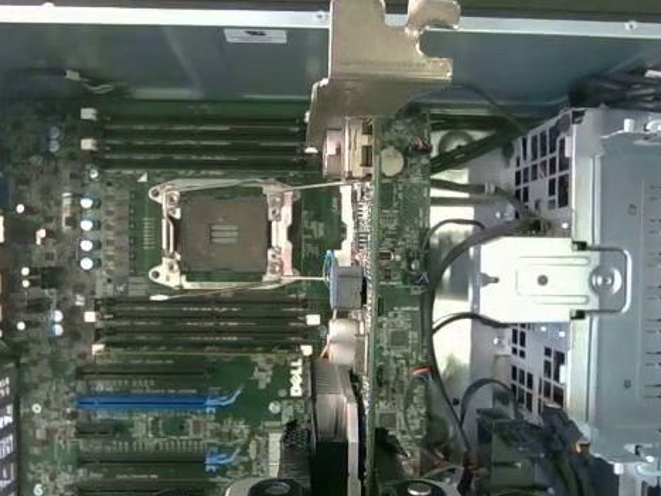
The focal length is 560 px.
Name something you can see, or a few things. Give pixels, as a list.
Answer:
- gpu [371,200]

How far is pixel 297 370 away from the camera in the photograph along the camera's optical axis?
0.386m

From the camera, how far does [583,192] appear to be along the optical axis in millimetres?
322

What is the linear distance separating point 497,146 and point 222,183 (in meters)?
0.199

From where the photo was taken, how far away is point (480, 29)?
9.79 inches

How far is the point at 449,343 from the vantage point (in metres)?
0.406

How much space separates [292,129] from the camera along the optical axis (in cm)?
38.7

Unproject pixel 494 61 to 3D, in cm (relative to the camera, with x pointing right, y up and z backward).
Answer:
(8.7, 9.8, -30.1)

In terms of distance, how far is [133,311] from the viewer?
1.240 feet

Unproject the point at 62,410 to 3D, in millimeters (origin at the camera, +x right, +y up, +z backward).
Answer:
(-187, -113, -376)

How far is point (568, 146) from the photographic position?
0.327 meters

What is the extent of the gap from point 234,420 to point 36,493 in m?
0.149

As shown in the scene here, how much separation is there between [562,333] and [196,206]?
24.8cm

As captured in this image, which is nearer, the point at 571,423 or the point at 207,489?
the point at 571,423

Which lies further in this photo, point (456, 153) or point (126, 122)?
point (456, 153)

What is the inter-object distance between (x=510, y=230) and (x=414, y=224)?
81mm

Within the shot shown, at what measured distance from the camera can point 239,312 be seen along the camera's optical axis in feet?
1.258

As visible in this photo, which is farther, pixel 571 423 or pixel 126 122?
pixel 126 122
